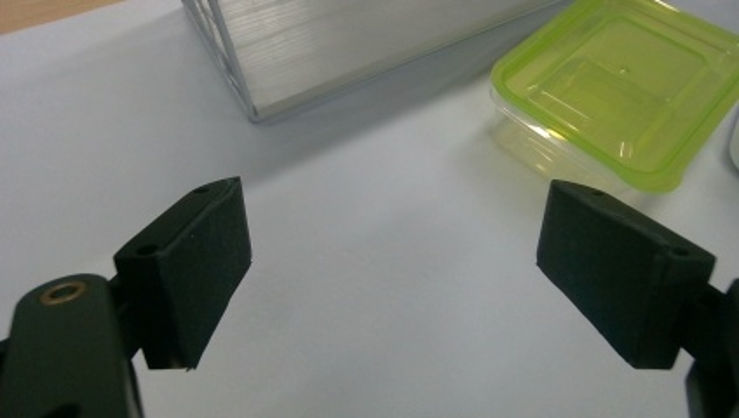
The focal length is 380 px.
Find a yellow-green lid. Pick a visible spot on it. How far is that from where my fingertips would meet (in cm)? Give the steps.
Where the fingertips would meet: at (386, 192), depth ≈ 10.8 cm
Yellow-green lid: at (623, 75), depth ≈ 23.7 cm
Forward = object depth − fingertip depth = 23.7 − 10.8 = 12.9 cm
Right of the fingertips ≈ 15.5 cm
Down from the fingertips ≈ -8.0 cm
Total distance = √(forward² + right² + down²) = √(12.9² + 15.5² + (-8.0)²) = 21.7 cm
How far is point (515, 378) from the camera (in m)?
0.184
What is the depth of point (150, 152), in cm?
24.6
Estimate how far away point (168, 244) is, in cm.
7.1
